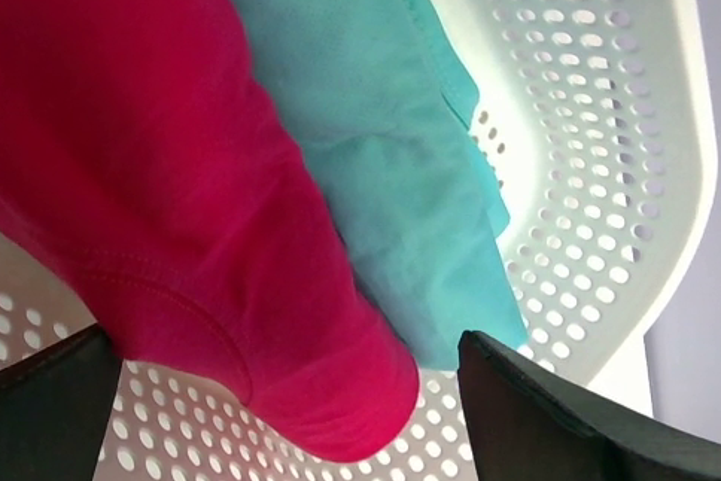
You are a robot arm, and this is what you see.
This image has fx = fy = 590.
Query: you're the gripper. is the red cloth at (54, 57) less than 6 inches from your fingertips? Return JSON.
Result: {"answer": true}
